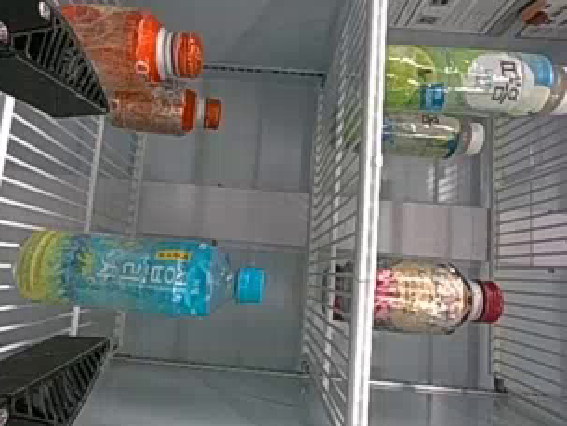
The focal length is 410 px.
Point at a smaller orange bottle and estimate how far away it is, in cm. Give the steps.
Pixel: (166, 112)
Edge pixels: (165, 90), (165, 133)
Apparent size = 133 - 90 = 43 px
Physical size ≈ 4.9 cm
Distance = focal length · physical size / apparent size = 410 · 4.9 / 43 = 46.7 cm
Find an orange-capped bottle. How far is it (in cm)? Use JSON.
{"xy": [142, 54], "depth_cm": 33.8}
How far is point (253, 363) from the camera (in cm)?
64.0
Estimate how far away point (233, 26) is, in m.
0.54
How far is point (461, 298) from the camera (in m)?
0.33
